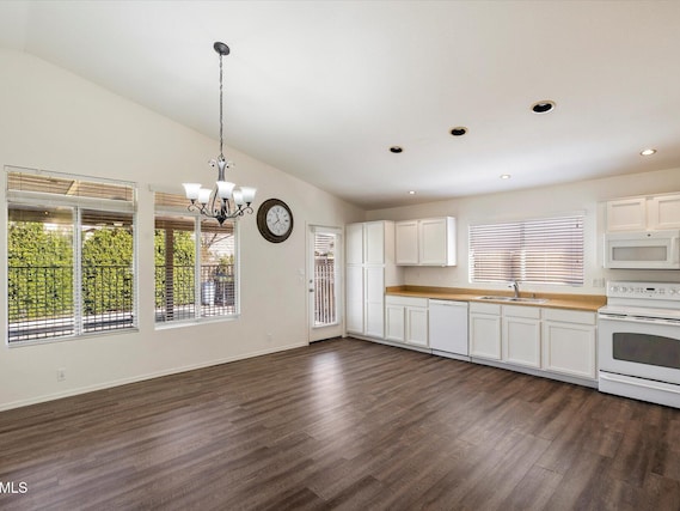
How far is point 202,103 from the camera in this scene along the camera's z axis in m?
3.93

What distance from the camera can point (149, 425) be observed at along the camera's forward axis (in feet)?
10.1

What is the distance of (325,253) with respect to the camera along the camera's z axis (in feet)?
21.2

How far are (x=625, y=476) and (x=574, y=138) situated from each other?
9.44 ft

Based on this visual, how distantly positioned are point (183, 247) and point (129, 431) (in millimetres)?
2323

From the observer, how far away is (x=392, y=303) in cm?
603

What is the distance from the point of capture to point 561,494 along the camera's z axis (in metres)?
2.26

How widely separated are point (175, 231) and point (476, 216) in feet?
14.5

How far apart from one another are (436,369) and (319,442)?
2.43 metres

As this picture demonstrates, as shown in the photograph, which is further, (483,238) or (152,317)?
(483,238)

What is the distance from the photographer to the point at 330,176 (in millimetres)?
5538

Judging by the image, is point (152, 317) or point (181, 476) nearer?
point (181, 476)

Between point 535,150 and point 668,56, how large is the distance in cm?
142

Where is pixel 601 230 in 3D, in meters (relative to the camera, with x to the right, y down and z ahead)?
(3.19, -0.31, 4.59)

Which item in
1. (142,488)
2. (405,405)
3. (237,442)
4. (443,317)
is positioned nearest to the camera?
(142,488)

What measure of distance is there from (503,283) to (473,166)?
1.92m

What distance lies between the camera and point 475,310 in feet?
16.6

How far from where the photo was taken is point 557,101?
313 cm

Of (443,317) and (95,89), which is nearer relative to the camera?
(95,89)

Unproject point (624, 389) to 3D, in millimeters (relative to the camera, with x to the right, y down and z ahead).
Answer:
(2904, 1370, 3852)

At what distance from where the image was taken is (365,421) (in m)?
3.20

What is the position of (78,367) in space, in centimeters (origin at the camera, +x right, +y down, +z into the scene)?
(-282, 121, 378)

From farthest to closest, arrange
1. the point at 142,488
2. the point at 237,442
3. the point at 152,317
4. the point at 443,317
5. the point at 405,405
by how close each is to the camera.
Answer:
the point at 443,317 → the point at 152,317 → the point at 405,405 → the point at 237,442 → the point at 142,488
